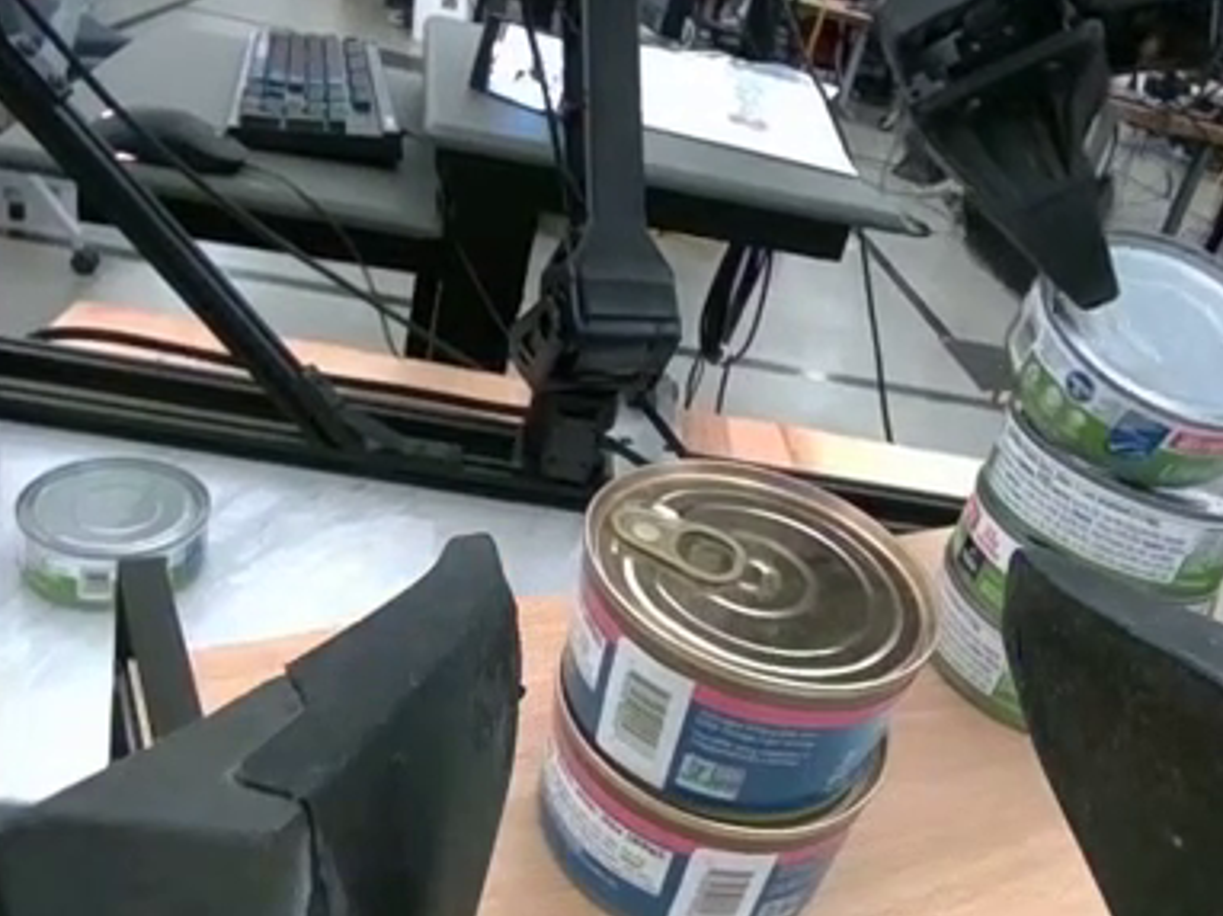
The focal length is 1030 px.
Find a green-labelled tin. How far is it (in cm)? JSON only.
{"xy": [1163, 376], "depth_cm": 30.9}
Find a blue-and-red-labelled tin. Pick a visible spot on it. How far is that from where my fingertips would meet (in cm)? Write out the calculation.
Where the fingertips would meet: at (788, 585), depth ≈ 10.9 cm
Blue-and-red-labelled tin: at (750, 629), depth ≈ 22.1 cm
Forward = object depth - fingertip depth = 22.1 - 10.9 = 11.2 cm
Right of the fingertips ≈ 0.3 cm
Down from the fingertips ≈ 2.9 cm
Straight-line distance = √(forward² + right² + down²) = √(11.2² + 0.3² + 2.9²) = 11.6 cm
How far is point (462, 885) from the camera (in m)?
0.09
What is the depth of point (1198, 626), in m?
0.08
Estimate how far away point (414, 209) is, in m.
1.00
